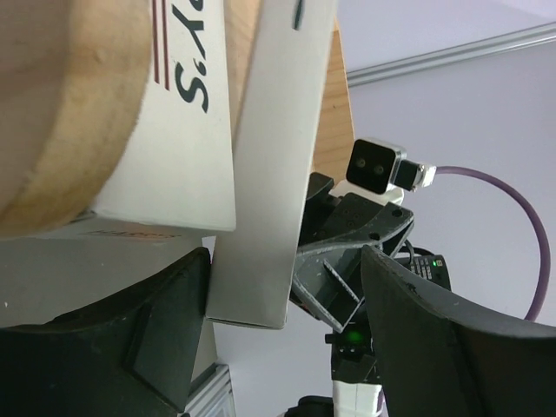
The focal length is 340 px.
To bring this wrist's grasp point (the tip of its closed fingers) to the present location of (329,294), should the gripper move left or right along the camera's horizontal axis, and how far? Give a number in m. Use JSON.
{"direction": "right", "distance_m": 0.030}

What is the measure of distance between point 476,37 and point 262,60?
33.04 inches

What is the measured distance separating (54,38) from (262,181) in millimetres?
95

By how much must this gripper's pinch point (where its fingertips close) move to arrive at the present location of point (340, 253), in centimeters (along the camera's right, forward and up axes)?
(3.6, 6.4, -0.8)

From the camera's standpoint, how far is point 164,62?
0.086 meters

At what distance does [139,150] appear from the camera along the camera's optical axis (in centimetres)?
7.4

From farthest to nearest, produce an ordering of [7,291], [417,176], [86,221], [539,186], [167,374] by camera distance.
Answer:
1. [539,186]
2. [7,291]
3. [417,176]
4. [167,374]
5. [86,221]

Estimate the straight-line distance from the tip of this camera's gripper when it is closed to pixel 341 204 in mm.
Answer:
137

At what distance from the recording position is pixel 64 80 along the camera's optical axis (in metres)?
0.044

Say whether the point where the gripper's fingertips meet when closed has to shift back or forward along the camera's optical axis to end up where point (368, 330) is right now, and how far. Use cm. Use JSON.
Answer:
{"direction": "forward", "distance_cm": 18.7}

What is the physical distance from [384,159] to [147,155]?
0.238m

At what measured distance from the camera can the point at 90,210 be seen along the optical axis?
6.3 cm

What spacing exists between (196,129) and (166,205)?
2.7 cm

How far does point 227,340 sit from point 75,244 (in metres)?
0.552

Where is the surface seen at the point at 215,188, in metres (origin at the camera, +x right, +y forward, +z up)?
(-0.021, 0.104, 0.006)

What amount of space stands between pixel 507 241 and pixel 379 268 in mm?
818

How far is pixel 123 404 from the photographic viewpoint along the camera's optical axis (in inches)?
2.89

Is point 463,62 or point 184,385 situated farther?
point 463,62

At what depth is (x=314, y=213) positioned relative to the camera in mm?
277

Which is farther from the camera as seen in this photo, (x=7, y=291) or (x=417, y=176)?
(x=7, y=291)

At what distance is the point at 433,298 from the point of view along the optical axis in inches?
3.41

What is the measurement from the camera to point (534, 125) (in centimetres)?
75.2

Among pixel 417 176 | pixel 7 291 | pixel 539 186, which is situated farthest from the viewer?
pixel 539 186

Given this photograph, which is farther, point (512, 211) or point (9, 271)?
point (512, 211)

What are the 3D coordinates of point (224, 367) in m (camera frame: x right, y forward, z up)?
(-0.166, 0.971, -0.454)

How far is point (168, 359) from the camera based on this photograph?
9.6 centimetres

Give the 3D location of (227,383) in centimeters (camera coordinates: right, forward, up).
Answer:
(-15.8, 96.6, -50.0)
